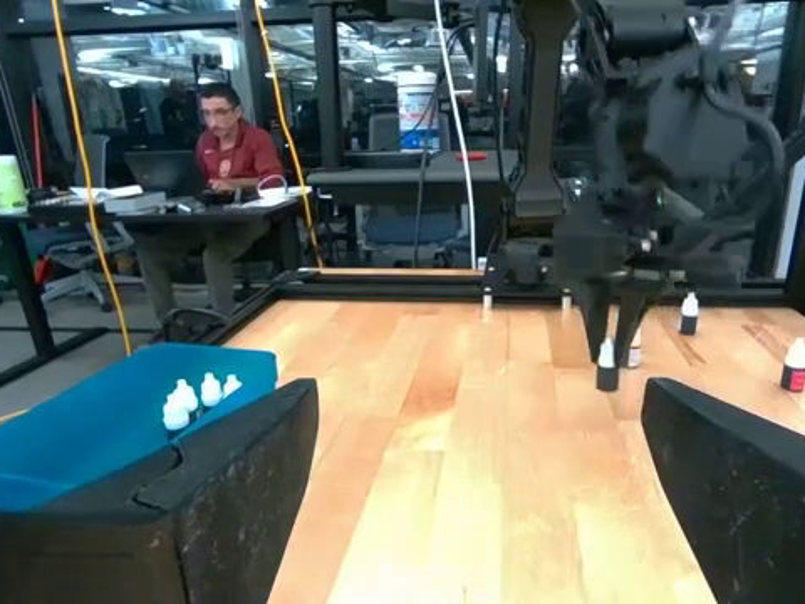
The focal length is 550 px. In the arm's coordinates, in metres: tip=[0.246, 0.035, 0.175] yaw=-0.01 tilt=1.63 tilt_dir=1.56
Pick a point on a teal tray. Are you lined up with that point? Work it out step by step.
Teal tray: pixel (79, 426)
Spot straight below the gripper: below the image
Error right in the image ~ -0.289 m
Error up in the image ~ 0.271 m
Image right, in the arm's axes = (cos(yaw), sin(yaw)) = (cos(-0.01), sin(-0.01)) = (1.000, -0.010)
Image up, in the arm's axes = (-sin(yaw), cos(yaw)) = (0.010, 1.000)
Move = error right * image right + error up * image up = -0.289 * (1.000, -0.010) + 0.271 * (0.010, 1.000) = (-0.286, 0.274) m
Goal = tip + move = (0.246, 0.035) + (-0.286, 0.274) = (-0.040, 0.309) m
Length of the move = sqrt((-0.286)**2 + 0.274**2) = 0.396 m
Lined up (within 0.02 m)? 0.396 >= 0.02, so no
